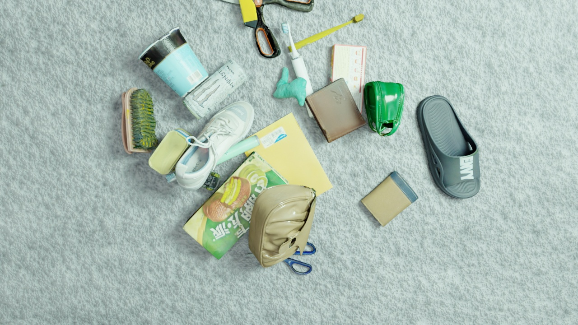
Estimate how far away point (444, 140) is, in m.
0.940
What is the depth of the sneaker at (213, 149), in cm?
88.6
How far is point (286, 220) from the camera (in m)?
0.861
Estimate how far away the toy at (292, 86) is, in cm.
93.7
